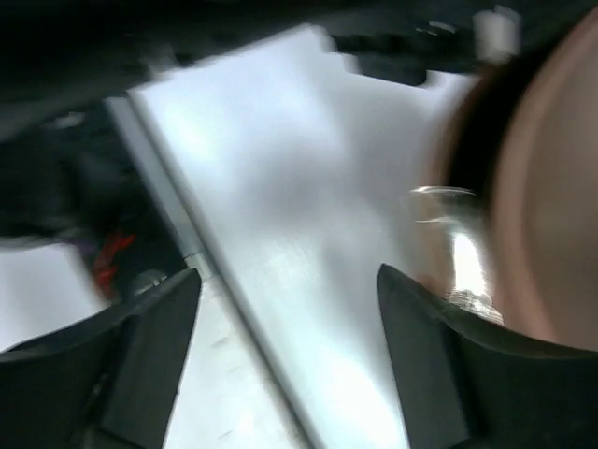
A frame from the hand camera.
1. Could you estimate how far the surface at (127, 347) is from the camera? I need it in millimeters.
87 millimeters
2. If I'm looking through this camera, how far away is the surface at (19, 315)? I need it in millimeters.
333 millimeters
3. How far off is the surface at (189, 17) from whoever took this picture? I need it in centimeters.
8.0 centimeters
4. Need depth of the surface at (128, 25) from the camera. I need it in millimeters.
76 millimeters
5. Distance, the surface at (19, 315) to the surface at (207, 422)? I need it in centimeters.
20.7 centimeters
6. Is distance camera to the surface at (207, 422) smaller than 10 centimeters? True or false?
false
